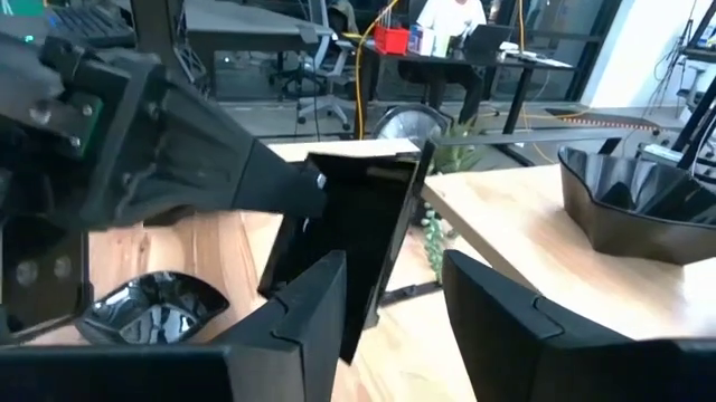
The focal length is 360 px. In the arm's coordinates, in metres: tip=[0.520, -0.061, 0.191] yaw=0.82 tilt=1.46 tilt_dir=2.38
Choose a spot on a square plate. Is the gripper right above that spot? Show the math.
Square plate: pixel (364, 223)
Going straight down, the gripper lands at: (382, 372)
Gap right in the picture ~ -0.010 m
Gap up in the picture ~ 0.024 m
Picture right, in the arm's axes = (cos(yaw), sin(yaw)) = (cos(0.82), sin(0.82)) = (0.682, 0.731)
Picture up, in the arm's axes = (-sin(yaw), cos(yaw)) = (-0.731, 0.682)
Move = gap right * picture right + gap up * picture up = -0.010 * (0.682, 0.731) + 0.024 * (-0.731, 0.682) = (-0.024, 0.009) m
Goal = tip + move = (0.520, -0.061) + (-0.024, 0.009) = (0.496, -0.052) m
Length of the move = sqrt((-0.024)**2 + 0.009**2) = 0.026 m
Lined up (within 0.02 m)? 0.026 >= 0.02, so no
